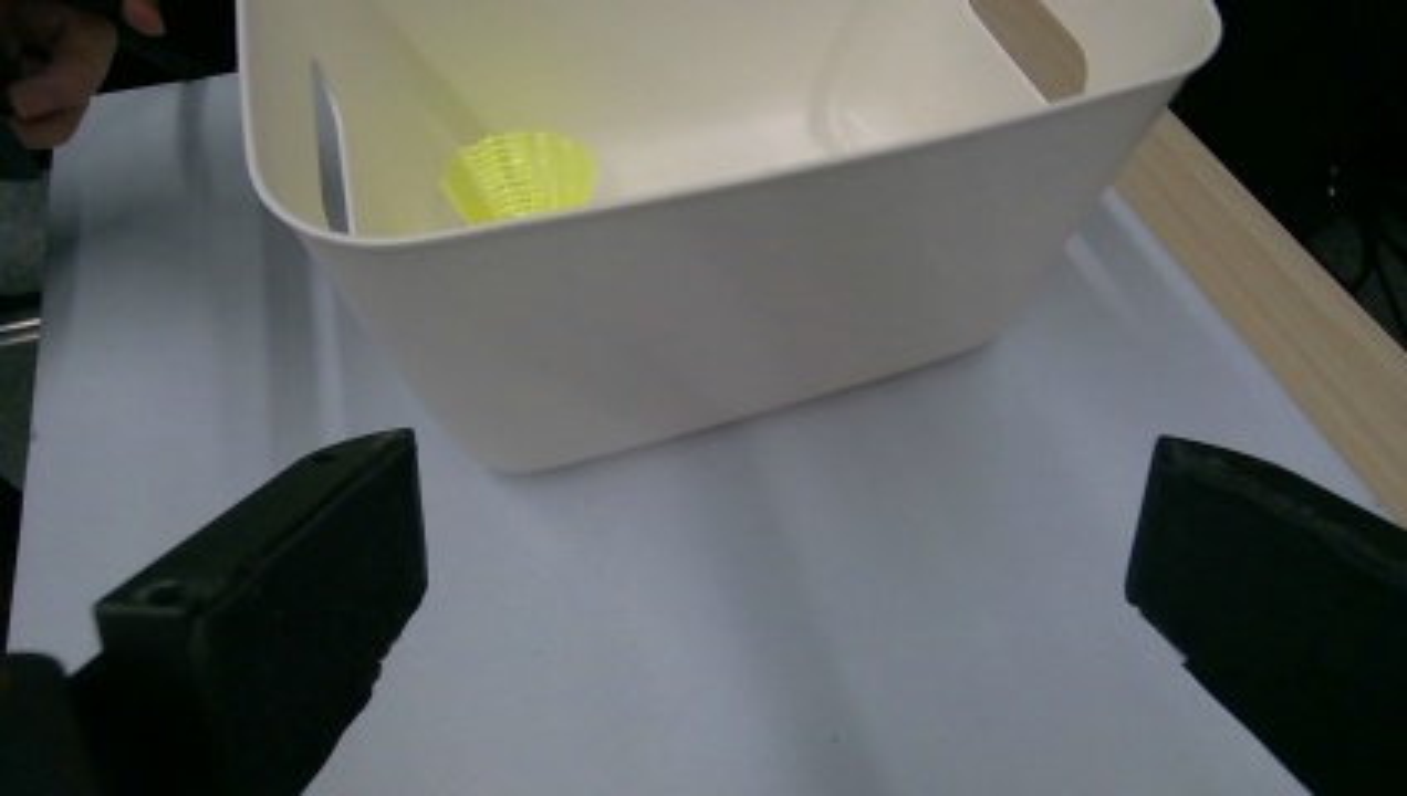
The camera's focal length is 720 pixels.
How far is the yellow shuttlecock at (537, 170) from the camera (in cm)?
30.1
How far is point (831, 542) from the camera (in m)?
0.276
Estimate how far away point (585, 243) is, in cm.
16.7
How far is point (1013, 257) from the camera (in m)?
0.245
